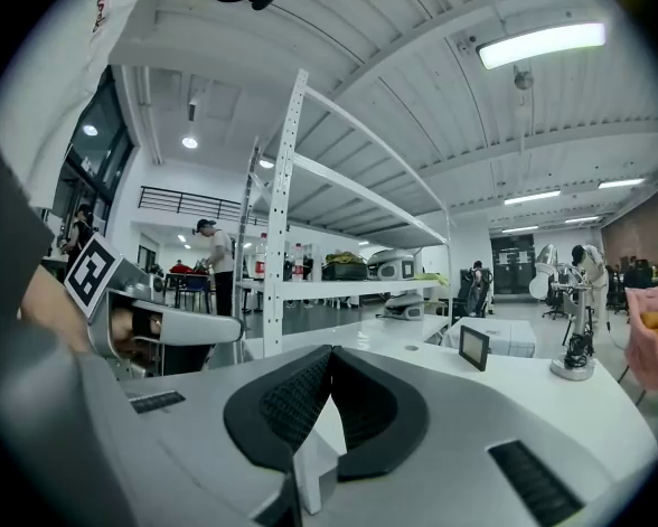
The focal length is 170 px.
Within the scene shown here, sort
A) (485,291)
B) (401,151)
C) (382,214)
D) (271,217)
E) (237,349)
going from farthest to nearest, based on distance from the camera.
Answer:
(401,151), (485,291), (382,214), (237,349), (271,217)

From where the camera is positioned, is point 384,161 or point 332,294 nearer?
point 332,294

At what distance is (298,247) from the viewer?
98.9 cm

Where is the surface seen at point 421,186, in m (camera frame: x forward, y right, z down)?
(1.252, 0.787, -0.661)

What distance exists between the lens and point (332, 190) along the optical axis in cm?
70.7

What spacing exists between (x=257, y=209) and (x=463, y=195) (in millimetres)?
4084

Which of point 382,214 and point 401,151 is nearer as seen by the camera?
point 382,214

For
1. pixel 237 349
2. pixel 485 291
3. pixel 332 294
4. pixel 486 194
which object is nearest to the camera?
pixel 332 294

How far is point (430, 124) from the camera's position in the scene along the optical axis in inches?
59.38

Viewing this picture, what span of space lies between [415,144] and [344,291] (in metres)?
2.477

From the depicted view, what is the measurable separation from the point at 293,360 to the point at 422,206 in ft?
6.581

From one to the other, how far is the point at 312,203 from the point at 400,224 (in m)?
0.668

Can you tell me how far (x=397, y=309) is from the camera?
161.8cm

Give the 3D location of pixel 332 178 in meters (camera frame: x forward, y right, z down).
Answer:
(0.578, 0.013, -0.312)

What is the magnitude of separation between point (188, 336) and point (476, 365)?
0.677 meters

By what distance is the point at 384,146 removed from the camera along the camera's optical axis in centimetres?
85.7

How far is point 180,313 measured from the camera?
117mm

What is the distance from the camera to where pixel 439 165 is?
7.013 ft

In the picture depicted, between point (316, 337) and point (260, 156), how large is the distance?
126.2 cm

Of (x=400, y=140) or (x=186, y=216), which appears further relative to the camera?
(x=186, y=216)

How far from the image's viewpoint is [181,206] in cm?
445.2

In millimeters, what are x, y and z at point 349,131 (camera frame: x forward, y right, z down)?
(780, 109, -726)

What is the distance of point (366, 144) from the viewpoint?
0.875 metres
